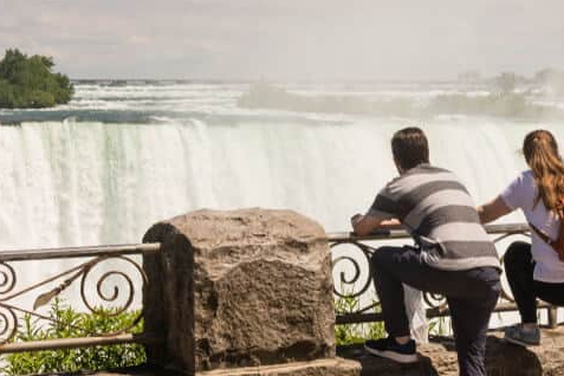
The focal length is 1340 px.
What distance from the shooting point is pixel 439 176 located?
6.47 meters

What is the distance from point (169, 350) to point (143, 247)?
1.73ft

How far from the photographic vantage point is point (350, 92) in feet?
182

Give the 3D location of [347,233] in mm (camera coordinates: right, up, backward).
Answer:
(333, -233, -6853)

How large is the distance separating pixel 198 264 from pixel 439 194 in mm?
1188

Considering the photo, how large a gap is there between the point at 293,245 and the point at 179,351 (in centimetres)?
75

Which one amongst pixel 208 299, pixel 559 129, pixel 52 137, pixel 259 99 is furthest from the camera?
pixel 259 99

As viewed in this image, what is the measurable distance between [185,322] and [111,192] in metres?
18.1

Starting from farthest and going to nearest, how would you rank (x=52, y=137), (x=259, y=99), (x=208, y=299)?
(x=259, y=99)
(x=52, y=137)
(x=208, y=299)

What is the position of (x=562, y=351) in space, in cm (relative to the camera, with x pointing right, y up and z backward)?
(150, -88, -710)

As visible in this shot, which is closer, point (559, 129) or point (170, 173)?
point (170, 173)

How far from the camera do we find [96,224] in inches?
953

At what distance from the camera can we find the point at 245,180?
24.9 m

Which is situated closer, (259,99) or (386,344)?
(386,344)

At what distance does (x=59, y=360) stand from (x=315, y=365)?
71.9 inches

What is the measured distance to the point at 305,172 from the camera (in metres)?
25.5

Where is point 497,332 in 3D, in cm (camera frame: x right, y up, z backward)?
(116, -78, -719)

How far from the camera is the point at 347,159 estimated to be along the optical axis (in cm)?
2588

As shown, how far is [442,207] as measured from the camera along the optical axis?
6336mm

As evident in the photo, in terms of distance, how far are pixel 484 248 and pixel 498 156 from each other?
2062 cm

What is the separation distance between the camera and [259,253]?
251 inches

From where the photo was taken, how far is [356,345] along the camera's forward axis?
7.05m

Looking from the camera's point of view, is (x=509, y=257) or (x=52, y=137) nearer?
(x=509, y=257)
